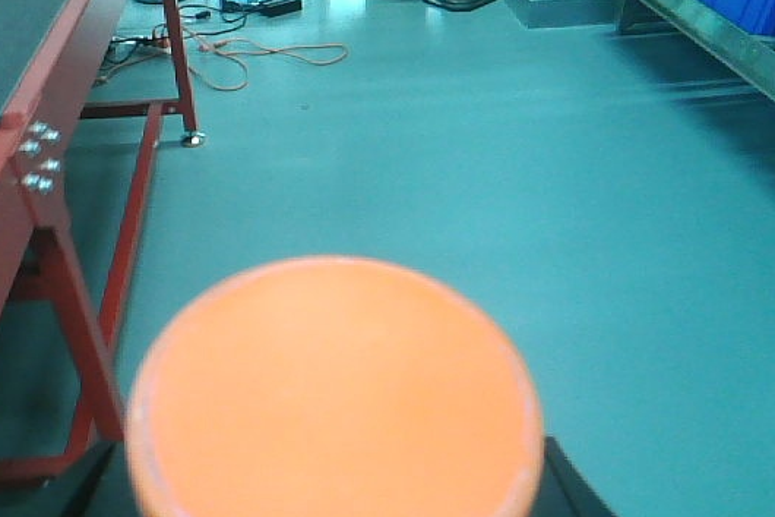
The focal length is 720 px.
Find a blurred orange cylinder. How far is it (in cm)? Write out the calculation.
Location: (338, 416)
Opposite edges: (127, 459), (541, 459)
Apparent size = 541 - 127 = 414 px
Physical size ≈ 4.8 cm
Depth = focal length × physical size / apparent size = 720 × 4.8 / 414 = 8.3 cm
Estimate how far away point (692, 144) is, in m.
2.14
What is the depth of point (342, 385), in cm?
9.0
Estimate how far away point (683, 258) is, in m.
1.75
